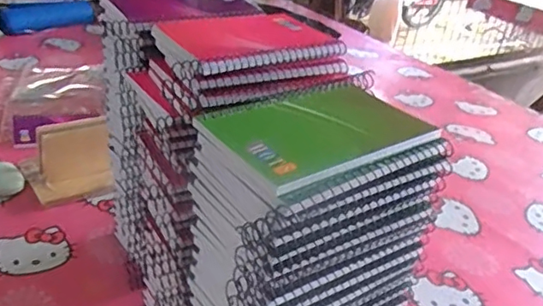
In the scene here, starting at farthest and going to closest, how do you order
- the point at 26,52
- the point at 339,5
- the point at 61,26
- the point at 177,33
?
the point at 339,5, the point at 61,26, the point at 26,52, the point at 177,33

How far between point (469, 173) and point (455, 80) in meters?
0.416

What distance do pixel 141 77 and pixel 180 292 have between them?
0.180m

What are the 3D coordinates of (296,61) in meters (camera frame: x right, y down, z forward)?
(0.019, -0.069, 0.433)

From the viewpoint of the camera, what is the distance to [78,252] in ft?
2.058

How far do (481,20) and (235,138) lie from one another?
2266 mm

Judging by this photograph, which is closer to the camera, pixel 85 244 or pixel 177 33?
pixel 177 33

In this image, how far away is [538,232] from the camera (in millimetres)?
804

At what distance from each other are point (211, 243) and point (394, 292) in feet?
0.435

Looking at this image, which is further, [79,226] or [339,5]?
[339,5]

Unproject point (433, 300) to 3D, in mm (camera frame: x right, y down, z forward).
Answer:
(177, 162, 648)

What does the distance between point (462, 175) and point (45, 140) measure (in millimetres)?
617

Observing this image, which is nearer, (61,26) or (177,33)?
(177,33)

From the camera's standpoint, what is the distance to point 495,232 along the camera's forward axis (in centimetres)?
78.6

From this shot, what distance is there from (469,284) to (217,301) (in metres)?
0.390

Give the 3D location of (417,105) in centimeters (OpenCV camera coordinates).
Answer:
(28.7, -9.4, 114.3)

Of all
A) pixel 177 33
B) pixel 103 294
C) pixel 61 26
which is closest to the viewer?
pixel 177 33

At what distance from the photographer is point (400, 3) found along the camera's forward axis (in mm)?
1967

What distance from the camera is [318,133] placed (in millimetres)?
382

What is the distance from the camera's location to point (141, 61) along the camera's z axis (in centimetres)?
46.7

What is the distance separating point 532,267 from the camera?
0.729 meters

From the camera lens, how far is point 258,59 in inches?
16.22

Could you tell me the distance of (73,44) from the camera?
1.182 m
